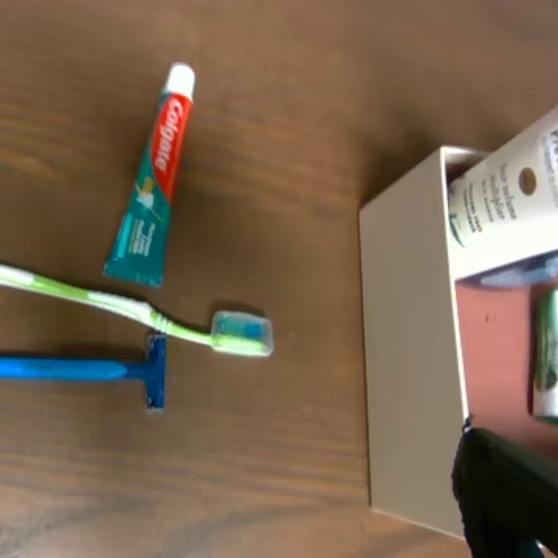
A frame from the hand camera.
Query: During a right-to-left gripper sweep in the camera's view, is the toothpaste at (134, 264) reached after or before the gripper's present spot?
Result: after
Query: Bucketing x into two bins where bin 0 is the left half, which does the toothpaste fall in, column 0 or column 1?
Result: column 0
